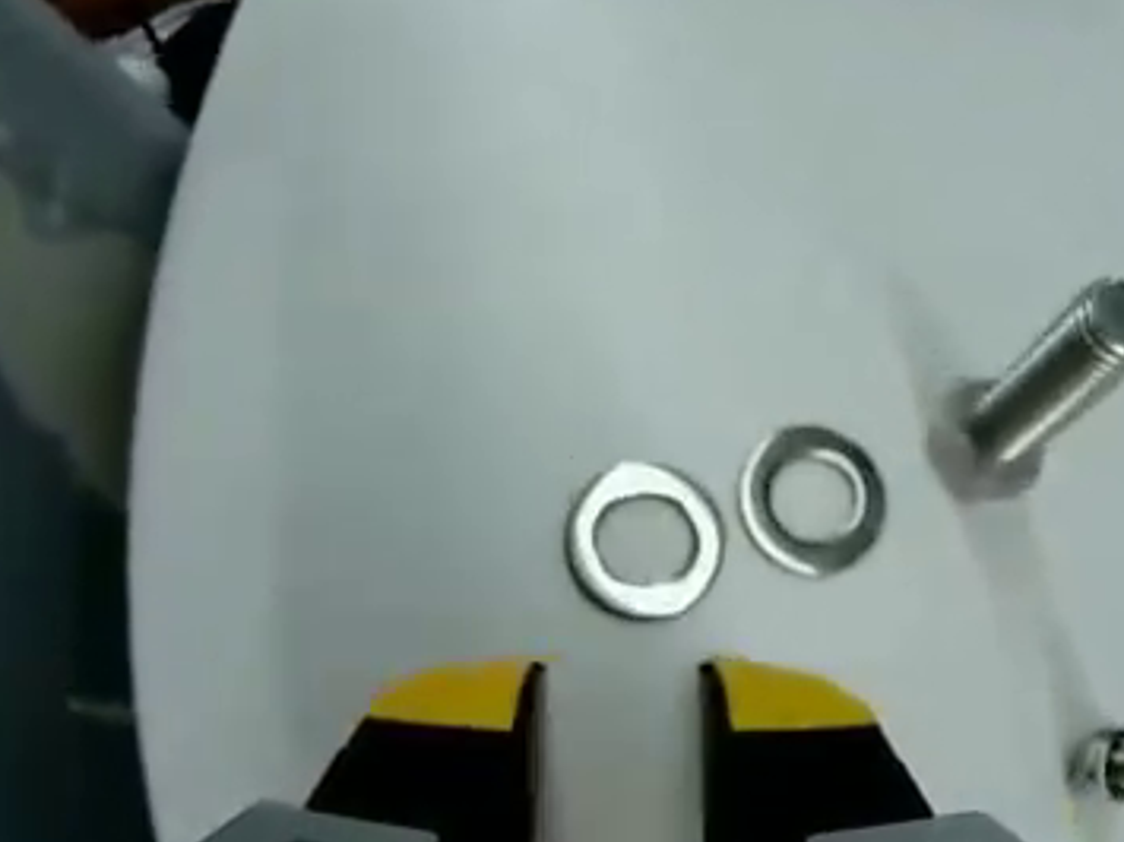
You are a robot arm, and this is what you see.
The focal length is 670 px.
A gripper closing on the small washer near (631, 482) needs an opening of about three centimetres.
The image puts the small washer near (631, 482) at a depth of fifteen centimetres.
